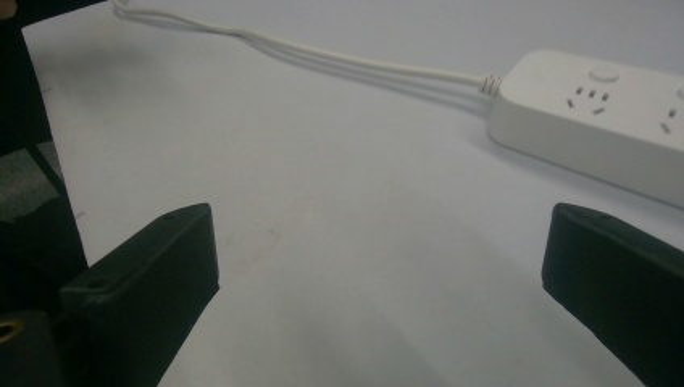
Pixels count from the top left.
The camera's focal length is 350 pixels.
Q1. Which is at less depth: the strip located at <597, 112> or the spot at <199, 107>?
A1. strip located at <597, 112>

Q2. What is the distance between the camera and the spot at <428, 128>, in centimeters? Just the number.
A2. 23.2

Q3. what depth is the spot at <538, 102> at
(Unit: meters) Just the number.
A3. 0.189

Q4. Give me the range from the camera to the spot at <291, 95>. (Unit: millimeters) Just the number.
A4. 275

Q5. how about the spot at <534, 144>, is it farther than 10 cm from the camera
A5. yes

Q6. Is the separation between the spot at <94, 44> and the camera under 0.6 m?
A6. yes

